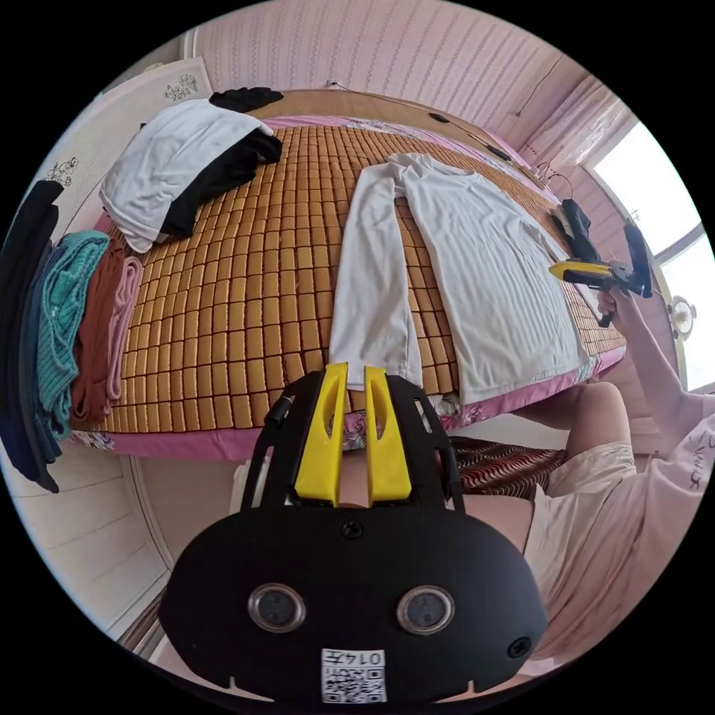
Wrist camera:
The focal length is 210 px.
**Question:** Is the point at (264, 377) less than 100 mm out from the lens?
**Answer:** Nope.

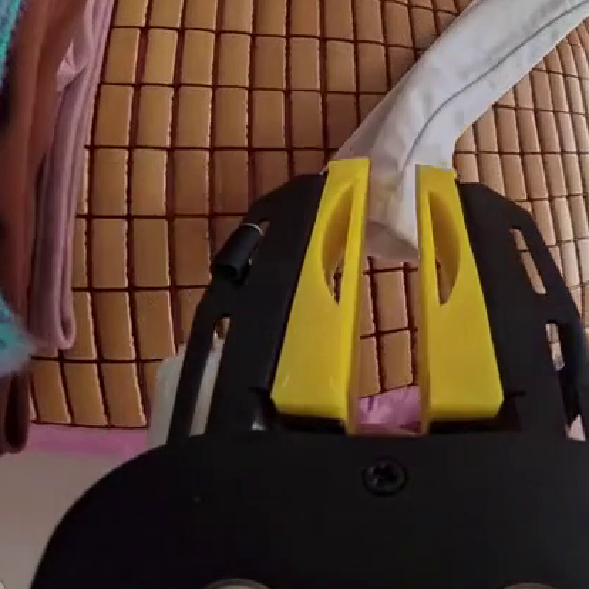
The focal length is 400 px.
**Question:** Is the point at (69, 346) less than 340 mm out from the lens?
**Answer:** Yep.

